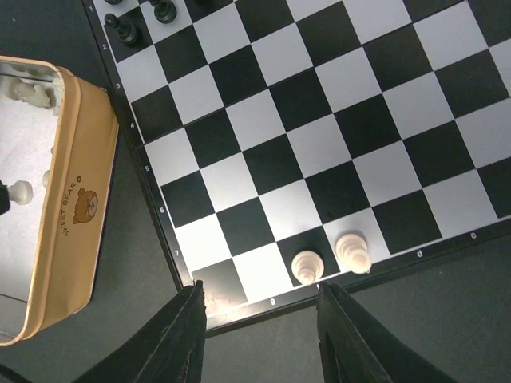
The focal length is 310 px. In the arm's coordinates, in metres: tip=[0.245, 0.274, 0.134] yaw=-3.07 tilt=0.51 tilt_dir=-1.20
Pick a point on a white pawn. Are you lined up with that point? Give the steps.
White pawn: at (307, 266)
Going straight down, the gripper lands at: (287, 249)
Offset right in the picture ~ 0.012 m
Offset up in the picture ~ -0.008 m
Picture right, in the arm's axes = (cos(yaw), sin(yaw)) = (cos(-3.07), sin(-3.07)) = (-0.997, -0.072)
Picture up, in the arm's axes = (-sin(yaw), cos(yaw)) = (0.072, -0.997)
Move = offset right * picture right + offset up * picture up = 0.012 * (-0.997, -0.072) + (-0.008) * (0.072, -0.997) = (-0.013, 0.007) m
Target = tip + move = (0.245, 0.274) + (-0.013, 0.007) = (0.232, 0.281) m
Length of the move = sqrt((-0.013)**2 + 0.007**2) = 0.015 m
Lined up (within 0.02 m)? 0.015 < 0.02, so yes
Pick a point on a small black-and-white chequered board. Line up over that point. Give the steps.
Small black-and-white chequered board: at (295, 124)
Going straight down, the gripper lands at: (287, 249)
Offset right in the picture ~ 0.007 m
Offset up in the picture ~ 0.081 m
Picture right, in the arm's axes = (cos(yaw), sin(yaw)) = (cos(-3.07), sin(-3.07)) = (-0.997, -0.072)
Picture up, in the arm's axes = (-sin(yaw), cos(yaw)) = (0.072, -0.997)
Move = offset right * picture right + offset up * picture up = 0.007 * (-0.997, -0.072) + 0.081 * (0.072, -0.997) = (-0.001, -0.081) m
Target = tip + move = (0.245, 0.274) + (-0.001, -0.081) = (0.244, 0.193) m
Length of the move = sqrt((-0.001)**2 + (-0.081)**2) = 0.081 m
Lined up before the move (within 0.02 m)? 0.081 >= 0.02, so no
